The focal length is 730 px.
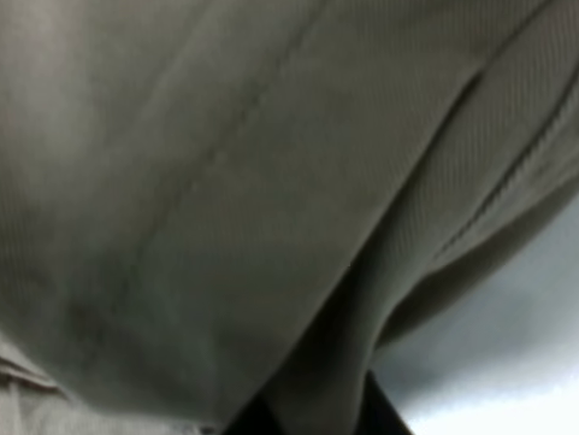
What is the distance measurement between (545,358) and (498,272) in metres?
0.018

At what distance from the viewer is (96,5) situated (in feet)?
0.346

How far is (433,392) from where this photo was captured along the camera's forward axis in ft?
0.401

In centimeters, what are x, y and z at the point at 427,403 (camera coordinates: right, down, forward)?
(2.3, 3.1, 12.3)

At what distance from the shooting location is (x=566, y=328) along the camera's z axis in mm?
117

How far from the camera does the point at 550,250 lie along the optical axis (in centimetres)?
11.1

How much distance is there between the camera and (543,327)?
11.7 cm

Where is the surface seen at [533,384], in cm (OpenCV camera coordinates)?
(4.0, 2.8, 12.1)

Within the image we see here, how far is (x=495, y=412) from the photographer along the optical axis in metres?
0.124

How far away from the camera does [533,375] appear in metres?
0.121

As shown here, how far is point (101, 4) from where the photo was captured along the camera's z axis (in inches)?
4.15

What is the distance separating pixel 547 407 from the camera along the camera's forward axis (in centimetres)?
12.3

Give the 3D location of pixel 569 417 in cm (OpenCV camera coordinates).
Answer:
(4.7, 3.3, 12.3)
